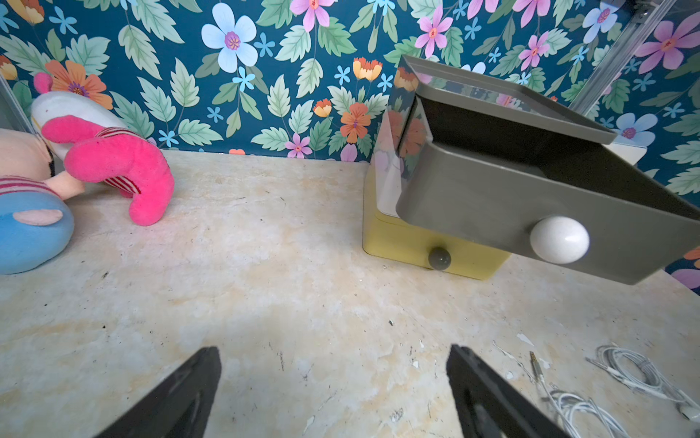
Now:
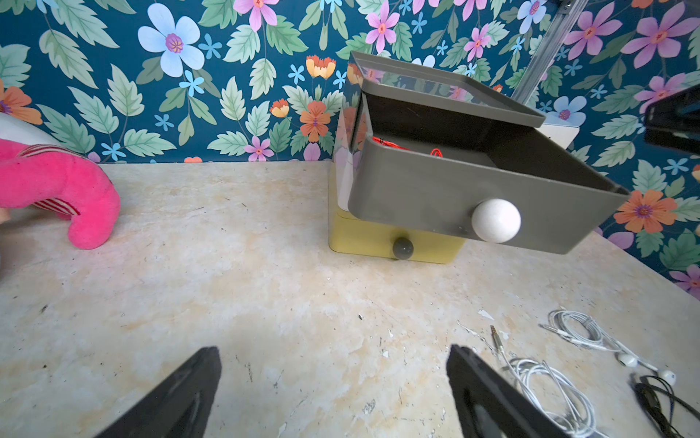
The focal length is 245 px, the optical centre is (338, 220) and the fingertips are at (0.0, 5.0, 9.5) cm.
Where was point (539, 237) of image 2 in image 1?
[606, 262]
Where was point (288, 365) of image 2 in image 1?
[318, 360]
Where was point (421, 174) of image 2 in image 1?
[481, 183]
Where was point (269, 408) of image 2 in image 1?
[298, 399]
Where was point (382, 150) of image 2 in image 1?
[442, 156]
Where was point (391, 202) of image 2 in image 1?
[444, 209]
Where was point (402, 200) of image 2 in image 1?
[456, 208]
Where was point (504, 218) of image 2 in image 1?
[570, 238]
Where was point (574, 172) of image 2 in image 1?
[650, 196]
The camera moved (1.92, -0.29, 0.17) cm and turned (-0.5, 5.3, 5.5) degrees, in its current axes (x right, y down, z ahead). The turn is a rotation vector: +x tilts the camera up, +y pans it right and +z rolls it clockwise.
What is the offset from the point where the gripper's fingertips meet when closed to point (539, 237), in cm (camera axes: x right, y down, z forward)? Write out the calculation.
Match in image 1: (606, 262)
Lens distortion: small
Without the rotation = (606, 262) rotated by (0.5, -5.3, -5.5) degrees = (563, 234)
Parallax in x = 563 - 539 = 24 px
Pixels from centre = 563 - 338 = 225 px
Depth = (focal length * move right - pixels from centre * move ahead) / parallax = (245 * 1.92 - 225 * 0.17) / 24 = (470.4 - 38.25) / 24 = 432.15 / 24 = 18.0 cm
Right of the camera = (x - centre x) * depth / focal length = (539 - 338) * 18.0 / 245 = 14.8 cm
Down from the camera = (y - centre y) * depth / focal length = (237 - 220) * 18.0 / 245 = 1.2 cm
Offset = (right, down, depth) - fingertips = (14.8, 1.2, 18.0) - (0.0, 5.0, 9.5) = (14.8, -3.8, 8.5) cm
Would the fingertips close on that exact spot? no
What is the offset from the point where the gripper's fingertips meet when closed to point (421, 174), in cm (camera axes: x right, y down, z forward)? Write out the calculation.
Match in image 1: (481, 183)
Lens distortion: small
Without the rotation = (481, 183) rotated by (0.5, -5.3, -5.5) degrees = (448, 171)
Parallax in x = 448 - 421 = 27 px
Pixels from centre = 448 - 338 = 110 px
Depth = (focal length * move right - pixels from centre * move ahead) / parallax = (245 * 1.92 - 110 * 0.17) / 27 = (470.4 - 18.7) / 27 = 451.7 / 27 = 16.7 cm
Right of the camera = (x - centre x) * depth / focal length = (421 - 338) * 16.7 / 245 = 5.7 cm
Down from the camera = (y - centre y) * depth / focal length = (174 - 220) * 16.7 / 245 = -3.1 cm
Offset = (right, down, depth) - fingertips = (5.7, -3.1, 16.7) - (0.0, 5.0, 9.5) = (5.7, -8.1, 7.2) cm
Would the fingertips close on that exact spot? no
